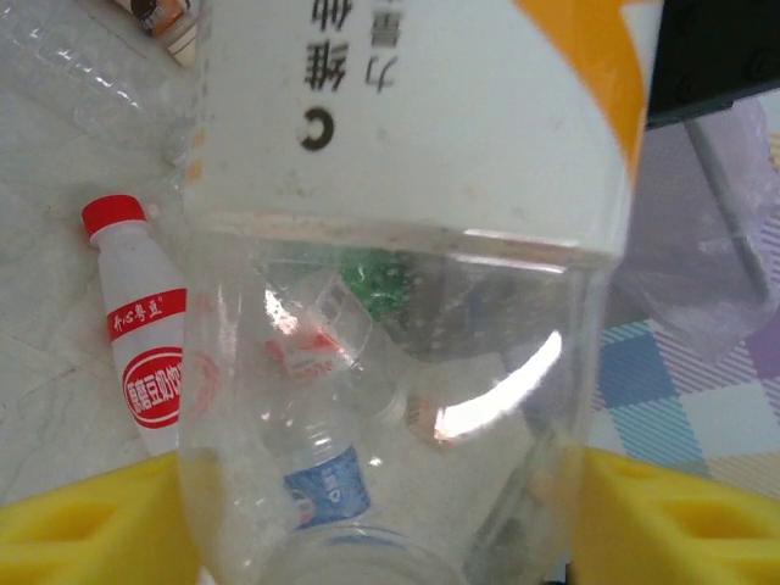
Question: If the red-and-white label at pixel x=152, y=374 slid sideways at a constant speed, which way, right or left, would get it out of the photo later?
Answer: Right

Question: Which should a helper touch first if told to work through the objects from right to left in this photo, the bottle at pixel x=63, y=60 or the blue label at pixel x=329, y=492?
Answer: The blue label

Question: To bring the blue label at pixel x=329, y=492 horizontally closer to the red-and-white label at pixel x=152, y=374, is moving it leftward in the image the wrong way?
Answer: No

